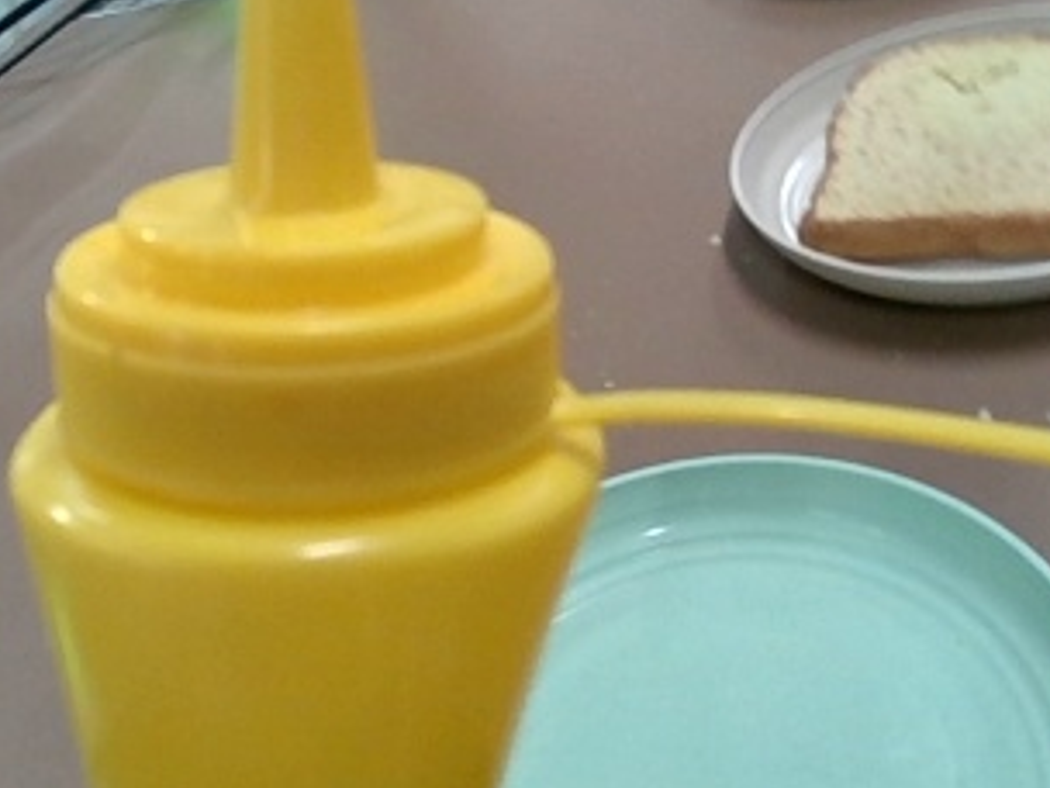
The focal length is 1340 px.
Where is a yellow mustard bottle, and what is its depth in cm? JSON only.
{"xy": [305, 492], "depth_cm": 8.8}
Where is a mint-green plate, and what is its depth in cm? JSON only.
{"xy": [820, 686], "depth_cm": 36.1}
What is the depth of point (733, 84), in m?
0.667
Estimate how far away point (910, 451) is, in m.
0.432
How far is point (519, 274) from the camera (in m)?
0.094
